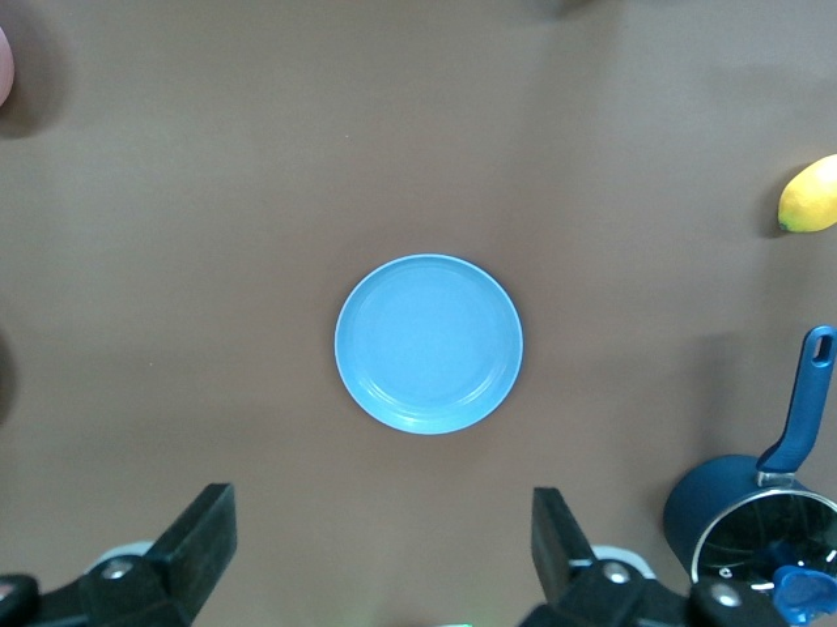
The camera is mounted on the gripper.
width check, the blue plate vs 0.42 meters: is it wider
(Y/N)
N
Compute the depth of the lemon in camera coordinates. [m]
0.482 meters
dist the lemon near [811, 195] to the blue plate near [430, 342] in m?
0.400 meters
